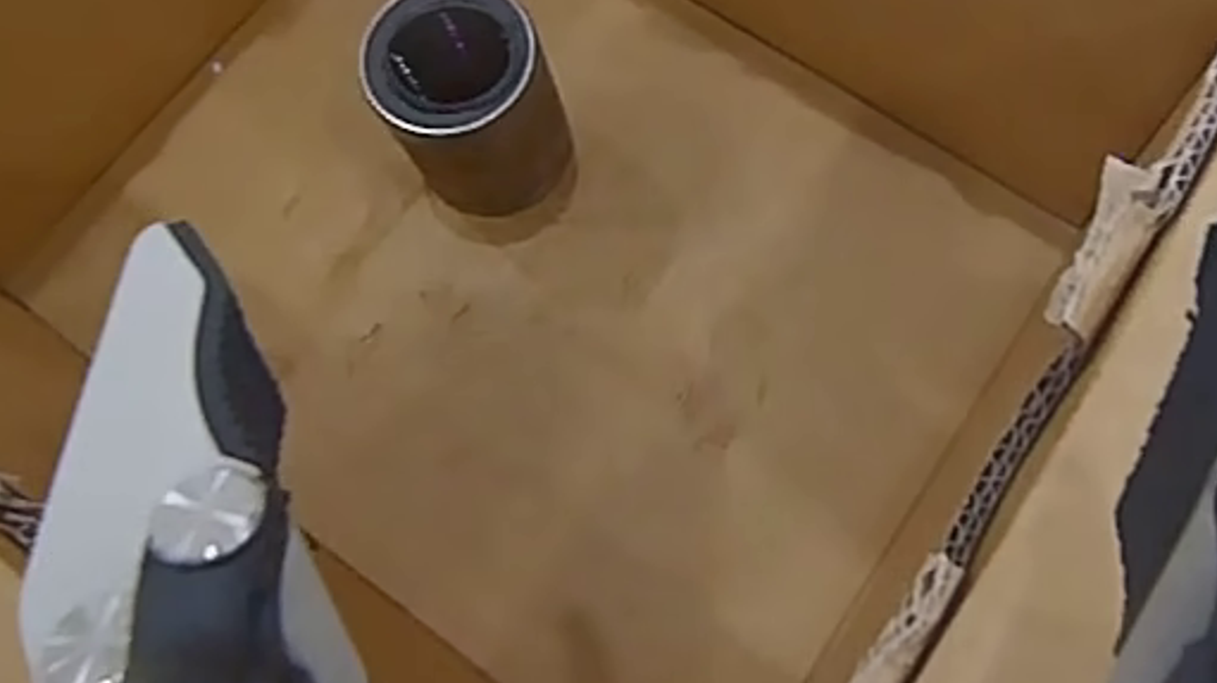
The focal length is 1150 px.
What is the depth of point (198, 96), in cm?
39.2
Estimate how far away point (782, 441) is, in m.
0.348
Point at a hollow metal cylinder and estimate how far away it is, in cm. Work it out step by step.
Pixel: (501, 127)
Edge pixels: (394, 135), (545, 59)
Size in pixels = √((545 − 394)² + (135 − 59)²) = 169 px
Real size ≈ 4.6 cm
Distance = focal length × real size ÷ size in pixels = 1150 × 4.6 ÷ 169 = 31.3 cm
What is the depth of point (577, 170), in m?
0.382
